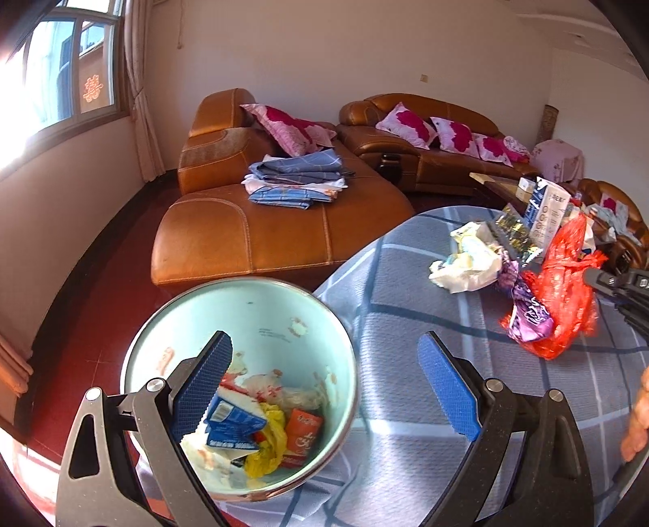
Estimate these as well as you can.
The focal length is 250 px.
depth reading for the orange packet at pixel (x=302, y=435) (millimetres): 287
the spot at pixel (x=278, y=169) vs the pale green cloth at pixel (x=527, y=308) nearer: Not in the image
Euclidean the brown leather sofa at pixel (x=263, y=235)–the spot at pixel (x=491, y=178) (millimetres): 1393
depth to the spot at pixel (x=403, y=186) (millimetres): 1816
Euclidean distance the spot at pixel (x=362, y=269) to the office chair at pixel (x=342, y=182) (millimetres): Not in view
the spot at pixel (x=228, y=156) or the purple wrapper farther away: spot at pixel (x=228, y=156)
